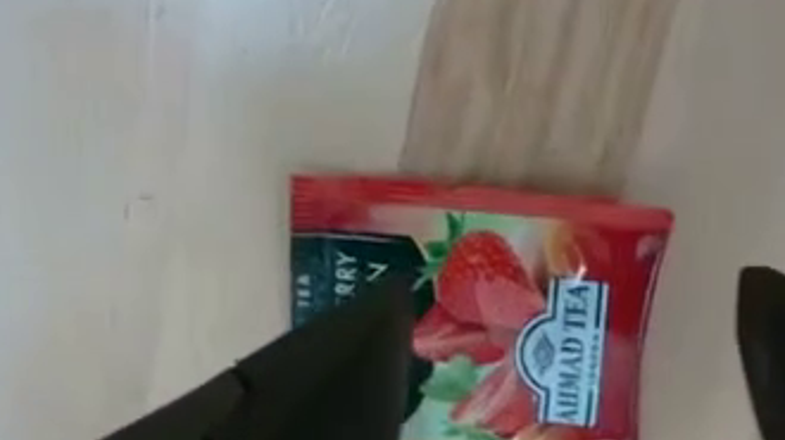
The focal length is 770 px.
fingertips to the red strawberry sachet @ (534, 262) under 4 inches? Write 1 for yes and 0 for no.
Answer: 1
